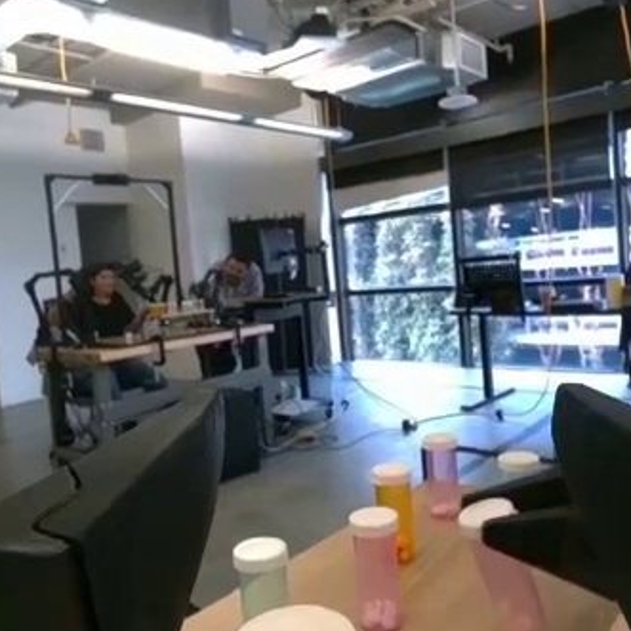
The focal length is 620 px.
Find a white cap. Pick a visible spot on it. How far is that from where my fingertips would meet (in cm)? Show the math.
Where the fingertips would meet: pixel (387, 415), depth ≈ 11.0 cm
White cap: pixel (262, 555), depth ≈ 30.1 cm
Forward = object depth - fingertip depth = 30.1 - 11.0 = 19.1 cm
Right of the fingertips ≈ -4.4 cm
Down from the fingertips ≈ 10.2 cm
Total distance = √(forward² + right² + down²) = √(19.1² + (-4.4)² + 10.2²) = 22.1 cm
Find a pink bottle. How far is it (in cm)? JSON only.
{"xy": [508, 578], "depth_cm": 31.0}
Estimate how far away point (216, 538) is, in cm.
267.2
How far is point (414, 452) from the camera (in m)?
3.587
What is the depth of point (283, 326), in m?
4.445
